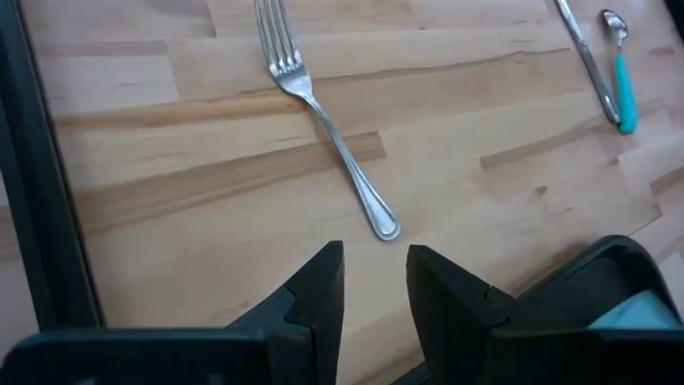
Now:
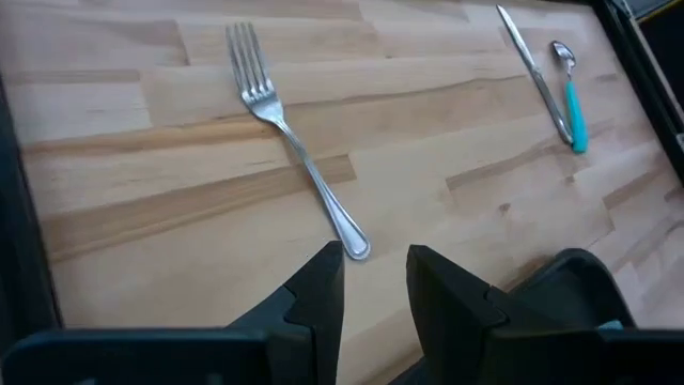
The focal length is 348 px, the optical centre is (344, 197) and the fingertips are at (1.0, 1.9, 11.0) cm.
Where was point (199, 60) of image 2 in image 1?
[226, 31]
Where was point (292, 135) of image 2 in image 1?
[321, 111]
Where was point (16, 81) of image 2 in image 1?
[49, 53]
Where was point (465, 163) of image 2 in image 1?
[501, 142]
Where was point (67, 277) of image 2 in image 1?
[100, 250]
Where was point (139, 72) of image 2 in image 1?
[166, 43]
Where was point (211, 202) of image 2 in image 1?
[238, 179]
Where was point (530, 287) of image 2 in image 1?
[566, 274]
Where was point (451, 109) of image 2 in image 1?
[488, 84]
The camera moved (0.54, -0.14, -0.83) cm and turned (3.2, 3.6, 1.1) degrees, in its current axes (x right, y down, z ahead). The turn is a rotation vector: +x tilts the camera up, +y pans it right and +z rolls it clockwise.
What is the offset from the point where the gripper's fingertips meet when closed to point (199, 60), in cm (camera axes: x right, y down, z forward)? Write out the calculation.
Same point in image 1: (226, 31)
Lens distortion: small
With the camera's turn undone = (226, 31) rotated by (-3.2, -3.6, -1.1) degrees = (201, 53)
Shift in y = 53 - 60 = -7 px, too small to triangulate
Estimated depth: about 24.4 cm
Right of the camera: about -10.3 cm
Down from the camera: about -9.7 cm
From the fingertips = (right, down, depth) - fingertips = (-10.3, -9.7, 24.4) - (1.0, 1.9, 11.0) = (-11.3, -11.6, 13.4) cm
Would the fingertips close on that exact spot? no
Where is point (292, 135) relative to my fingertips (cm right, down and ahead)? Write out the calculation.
Same point in image 1: (321, 111)
Lens distortion: small
With the camera's turn undone = (321, 111) rotated by (-3.2, -3.6, -1.1) degrees = (298, 132)
Shift in x = 298 - 292 = 6 px, too small to triangulate
Estimated depth: about 25.7 cm
Right of the camera = (x - centre x) * depth / focal length = (292 - 344) * 25.7 / 348 = -3.8 cm
Down from the camera = (y - centre y) * depth / focal length = (135 - 197) * 25.7 / 348 = -4.6 cm
From the fingertips = (right, down, depth) - fingertips = (-3.8, -4.6, 25.7) - (1.0, 1.9, 11.0) = (-4.8, -6.5, 14.7) cm
Would the fingertips close on that exact spot? no
